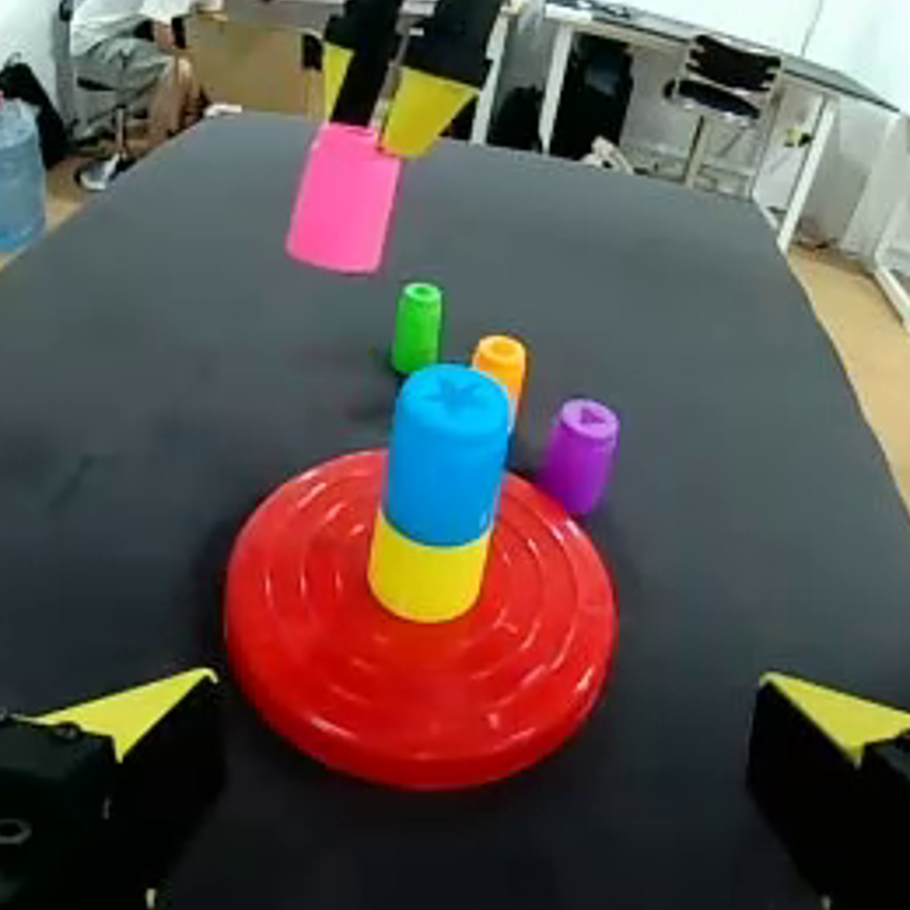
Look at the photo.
Cropping steadily from the left border, which object starts losing pixels first: the pink cylinder at pixel 348,190 or the purple cylinder at pixel 579,453?
a. the pink cylinder
b. the purple cylinder
a
Which would a vertical shutter slit moving right-to-left across the frame expose last, the purple cylinder at pixel 579,453 or the pink cylinder at pixel 348,190?
a. the purple cylinder
b. the pink cylinder
b
Would the green cylinder at pixel 418,337 need a longer hook than the blue cylinder at pixel 456,418 to pull it in to the camera?
a. no
b. yes
b
